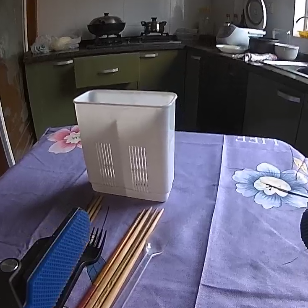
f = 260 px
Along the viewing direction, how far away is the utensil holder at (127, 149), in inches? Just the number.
14.4

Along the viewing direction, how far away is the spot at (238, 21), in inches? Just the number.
76.1

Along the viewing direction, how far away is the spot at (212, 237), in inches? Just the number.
12.9

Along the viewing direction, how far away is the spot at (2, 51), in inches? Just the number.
51.9

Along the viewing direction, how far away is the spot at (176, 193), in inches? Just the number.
16.5

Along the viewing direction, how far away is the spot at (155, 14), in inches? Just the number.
87.6

